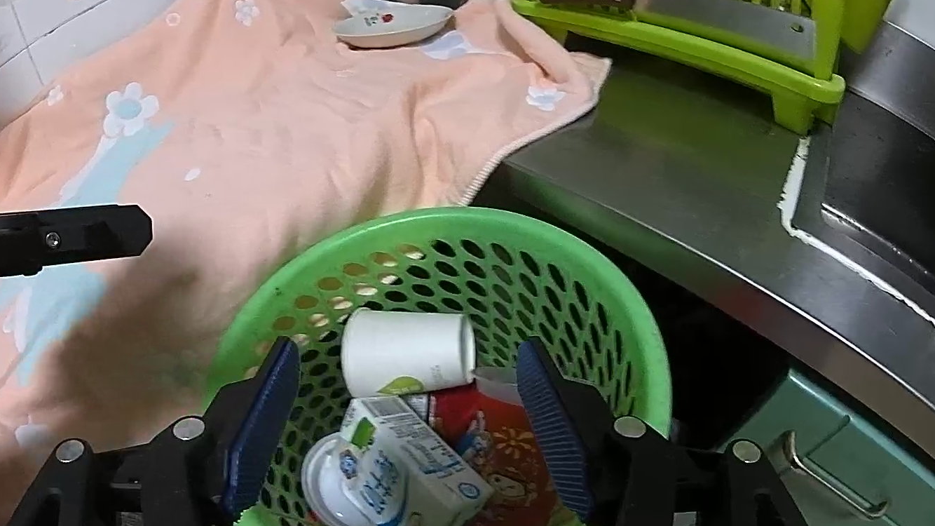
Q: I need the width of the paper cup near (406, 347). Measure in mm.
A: roughly 58 mm
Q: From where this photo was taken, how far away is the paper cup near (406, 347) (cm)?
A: Looks like 29.1 cm.
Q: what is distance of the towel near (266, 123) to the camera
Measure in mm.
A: That's 431 mm.
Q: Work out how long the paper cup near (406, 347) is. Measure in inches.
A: About 3.8 in.
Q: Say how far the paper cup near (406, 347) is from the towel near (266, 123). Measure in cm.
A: Approximately 28.2 cm.
